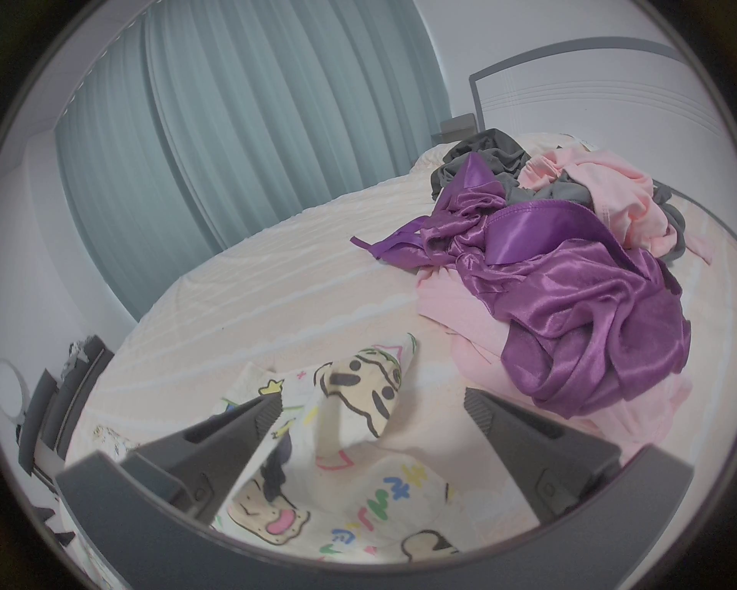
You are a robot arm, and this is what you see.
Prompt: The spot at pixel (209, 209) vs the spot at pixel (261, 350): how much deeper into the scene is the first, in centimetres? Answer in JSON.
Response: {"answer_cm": 83.3}

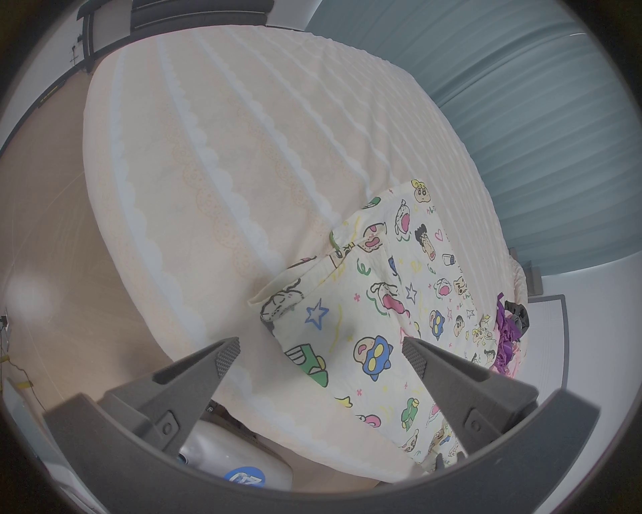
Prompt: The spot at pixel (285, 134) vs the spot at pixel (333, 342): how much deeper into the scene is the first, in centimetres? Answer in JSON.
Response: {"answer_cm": 2.6}

